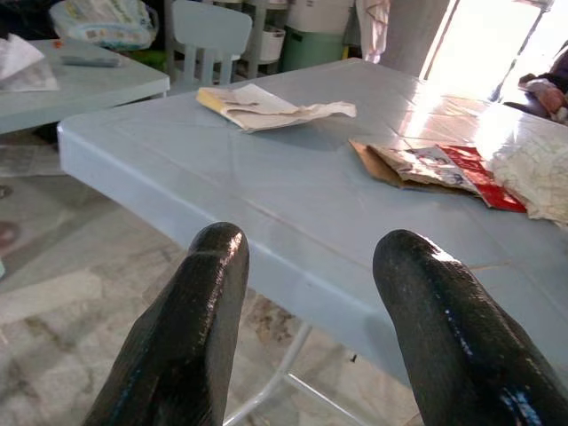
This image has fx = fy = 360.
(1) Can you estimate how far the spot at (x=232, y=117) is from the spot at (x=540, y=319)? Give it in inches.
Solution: 11.9 inches
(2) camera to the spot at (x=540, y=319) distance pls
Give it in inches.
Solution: 8.7 inches
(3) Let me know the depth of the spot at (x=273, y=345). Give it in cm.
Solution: 98.3 centimeters
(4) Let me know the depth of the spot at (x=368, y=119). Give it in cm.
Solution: 47.7 centimeters
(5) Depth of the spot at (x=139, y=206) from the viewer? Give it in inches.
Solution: 10.7 inches
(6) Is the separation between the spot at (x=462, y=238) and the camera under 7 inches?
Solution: No
